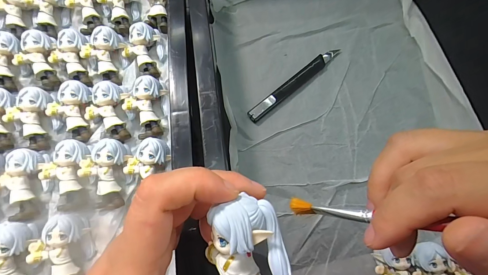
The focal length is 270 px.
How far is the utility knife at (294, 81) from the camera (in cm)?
31.6
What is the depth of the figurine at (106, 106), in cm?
26.7
